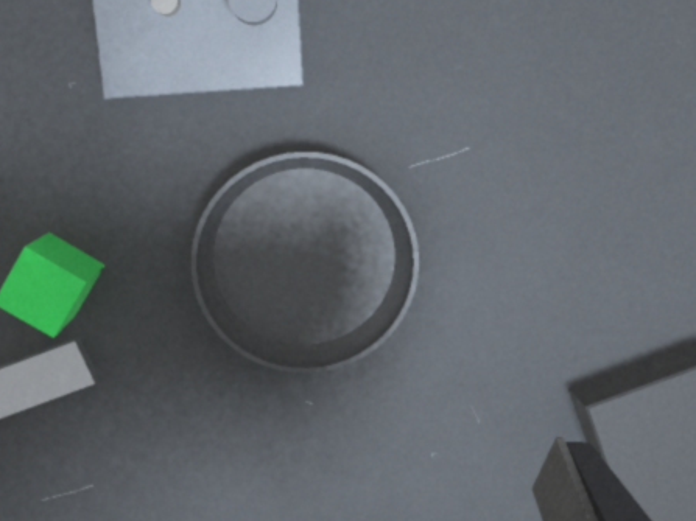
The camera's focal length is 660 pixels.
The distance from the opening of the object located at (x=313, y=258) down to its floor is 1.0 cm.
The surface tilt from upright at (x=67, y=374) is 90 deg.
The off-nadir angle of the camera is 15 deg.
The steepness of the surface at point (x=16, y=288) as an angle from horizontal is 0 deg.
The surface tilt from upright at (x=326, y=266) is 90 deg.
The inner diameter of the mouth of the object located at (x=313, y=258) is 7.6 cm.
